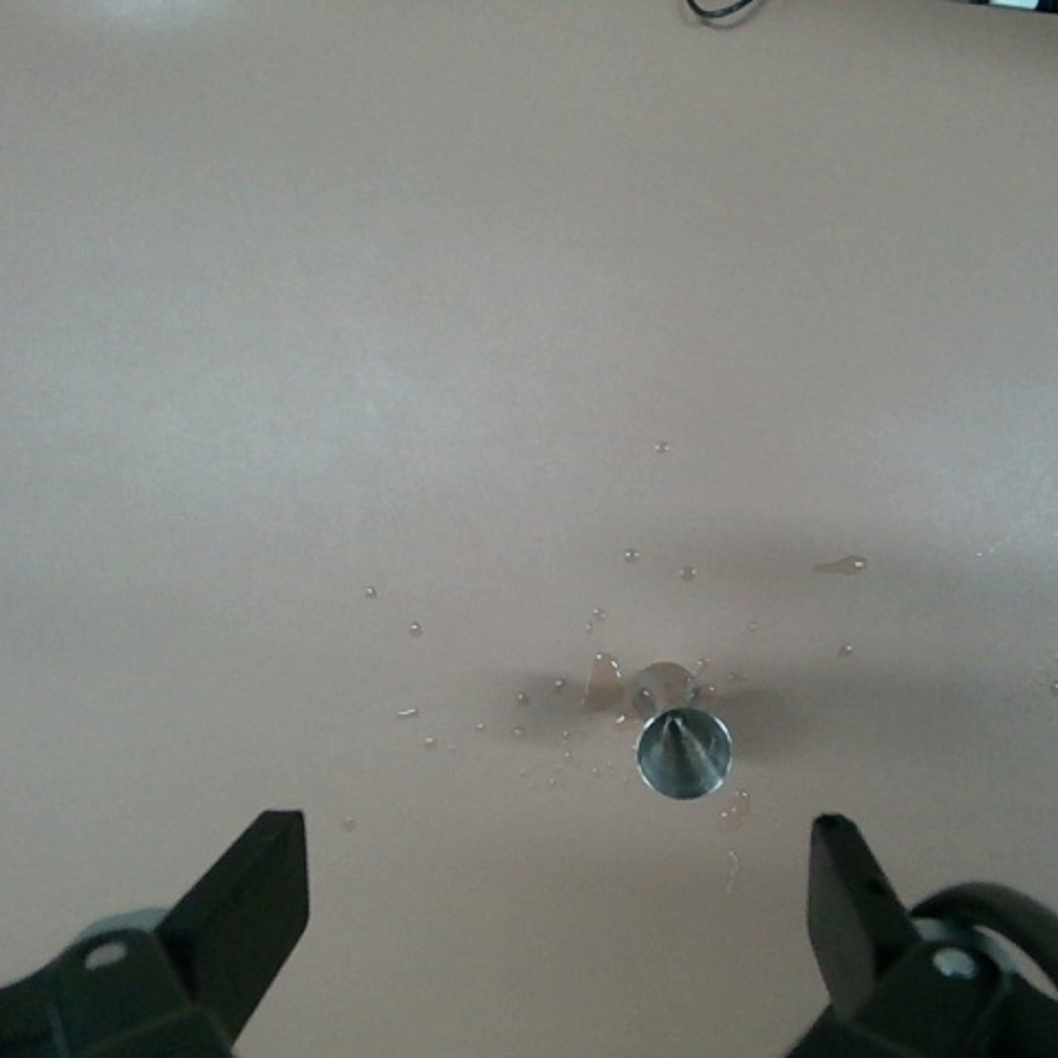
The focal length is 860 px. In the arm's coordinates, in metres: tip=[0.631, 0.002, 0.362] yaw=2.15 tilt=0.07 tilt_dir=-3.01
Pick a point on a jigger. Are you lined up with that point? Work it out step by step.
Jigger: at (686, 754)
Where the gripper would land: (580, 621)
Gap right in the picture ≈ 0.054 m
Gap up in the picture ≈ -0.054 m
Picture right, in the arm's axes = (cos(yaw), sin(yaw)) = (cos(2.15), sin(2.15)) = (-0.547, 0.837)
Picture up, in the arm's axes = (-sin(yaw), cos(yaw)) = (-0.837, -0.547)
Move = gap right × picture right + gap up × picture up = 0.054 × (-0.547, 0.837) + (-0.054) × (-0.837, -0.547) = (0.016, 0.075) m
Target = tip + move = (0.631, 0.002) + (0.016, 0.075) = (0.647, 0.077) m
Length of the move = √(0.016² + 0.075²) = 0.077 m
Lined up (within 0.02 m)? 0.077 ≥ 0.02, so no
